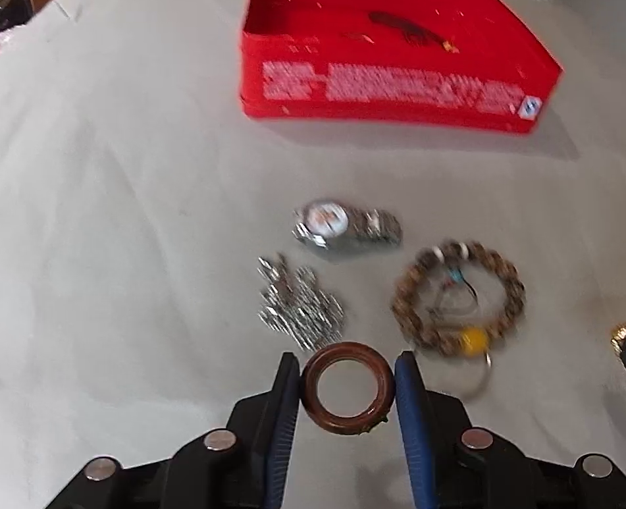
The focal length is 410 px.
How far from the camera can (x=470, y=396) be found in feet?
0.60

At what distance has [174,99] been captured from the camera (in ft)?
0.96

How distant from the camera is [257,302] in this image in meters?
0.20

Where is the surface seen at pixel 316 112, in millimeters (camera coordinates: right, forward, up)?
(1, 282, 103)

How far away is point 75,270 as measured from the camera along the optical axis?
20.6cm

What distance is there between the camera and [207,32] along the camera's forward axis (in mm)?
356

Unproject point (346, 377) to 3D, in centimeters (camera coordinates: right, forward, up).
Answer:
(1.6, 18.6, -5.9)

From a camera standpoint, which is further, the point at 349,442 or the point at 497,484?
the point at 349,442

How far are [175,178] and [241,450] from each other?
0.21 metres

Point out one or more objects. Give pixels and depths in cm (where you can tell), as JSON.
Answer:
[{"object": "silver chain", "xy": [299, 303]}, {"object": "white cloth", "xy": [51, 207], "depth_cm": 23.0}, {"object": "brown wooden ring", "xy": [345, 389]}, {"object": "watch", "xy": [344, 224], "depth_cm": 22.5}, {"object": "open red box", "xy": [387, 88], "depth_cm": 26.6}]

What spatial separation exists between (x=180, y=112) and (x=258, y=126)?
0.07m

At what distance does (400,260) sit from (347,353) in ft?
0.36

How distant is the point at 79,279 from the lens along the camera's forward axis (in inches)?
8.02

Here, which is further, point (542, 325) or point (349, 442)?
point (542, 325)

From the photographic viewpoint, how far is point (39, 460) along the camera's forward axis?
0.483 ft

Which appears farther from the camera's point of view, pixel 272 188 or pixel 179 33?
pixel 179 33

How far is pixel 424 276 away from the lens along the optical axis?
0.704 feet

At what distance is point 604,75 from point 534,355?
18.83 inches
